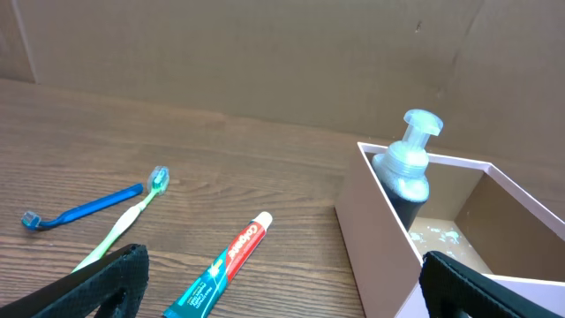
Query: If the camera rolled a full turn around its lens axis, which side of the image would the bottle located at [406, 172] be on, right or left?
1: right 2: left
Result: 1
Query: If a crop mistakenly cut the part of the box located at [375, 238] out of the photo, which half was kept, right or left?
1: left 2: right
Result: 1
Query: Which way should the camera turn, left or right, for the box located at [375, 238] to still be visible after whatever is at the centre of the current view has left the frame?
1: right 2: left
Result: 1
